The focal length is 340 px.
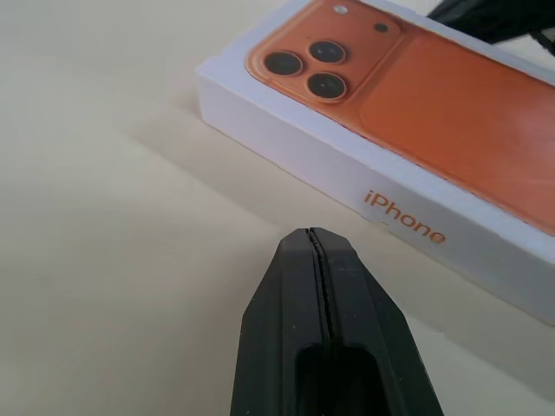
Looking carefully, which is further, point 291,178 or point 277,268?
point 291,178

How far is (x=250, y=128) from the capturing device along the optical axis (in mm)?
120

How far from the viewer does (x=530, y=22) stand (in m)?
0.15

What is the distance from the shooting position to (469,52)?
13.3 cm

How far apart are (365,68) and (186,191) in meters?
0.08

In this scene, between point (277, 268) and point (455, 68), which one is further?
point (455, 68)

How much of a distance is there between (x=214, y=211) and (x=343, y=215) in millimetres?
43

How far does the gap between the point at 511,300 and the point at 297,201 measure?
7.4 cm

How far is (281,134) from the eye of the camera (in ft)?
0.37

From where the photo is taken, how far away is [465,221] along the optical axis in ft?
0.31

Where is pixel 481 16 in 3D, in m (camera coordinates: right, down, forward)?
(0.092, -0.088, 0.153)

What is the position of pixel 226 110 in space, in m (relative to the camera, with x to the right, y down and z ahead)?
(-0.018, -0.035, 0.119)

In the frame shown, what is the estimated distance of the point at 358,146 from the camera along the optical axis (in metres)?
0.10

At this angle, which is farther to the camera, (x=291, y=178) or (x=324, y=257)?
(x=291, y=178)

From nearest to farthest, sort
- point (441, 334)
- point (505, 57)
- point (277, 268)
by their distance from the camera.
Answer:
point (277, 268)
point (441, 334)
point (505, 57)

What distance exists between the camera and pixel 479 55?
0.13 metres

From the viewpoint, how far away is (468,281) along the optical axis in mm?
110

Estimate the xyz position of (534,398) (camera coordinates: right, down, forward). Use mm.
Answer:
(71, 52, 94)

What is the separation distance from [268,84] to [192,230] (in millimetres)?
54

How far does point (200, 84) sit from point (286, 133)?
0.115 ft

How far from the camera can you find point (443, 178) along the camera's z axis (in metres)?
0.10

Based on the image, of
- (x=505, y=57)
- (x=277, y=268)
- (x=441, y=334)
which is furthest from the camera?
(x=505, y=57)
